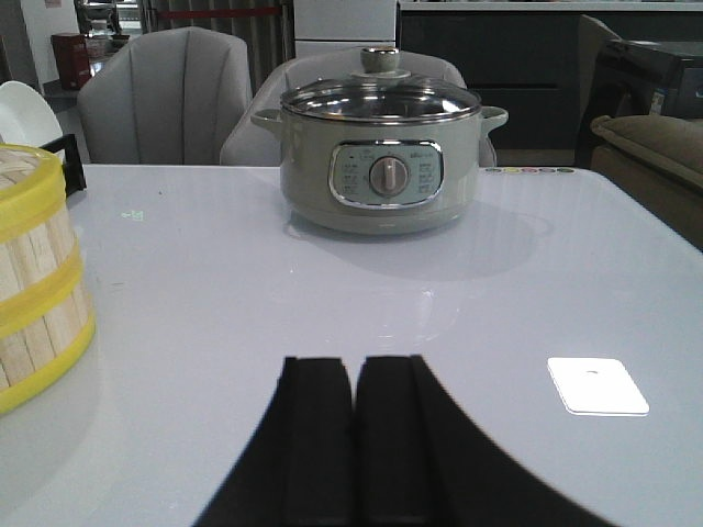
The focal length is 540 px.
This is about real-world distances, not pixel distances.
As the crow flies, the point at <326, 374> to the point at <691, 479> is 0.31 metres.
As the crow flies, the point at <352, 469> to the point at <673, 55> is 1.93 metres.
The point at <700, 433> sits 0.35 metres from the camera.
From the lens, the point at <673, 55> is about 1.63 metres away.
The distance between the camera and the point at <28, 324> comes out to 0.37 metres.
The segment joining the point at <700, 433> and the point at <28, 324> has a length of 0.45 metres.
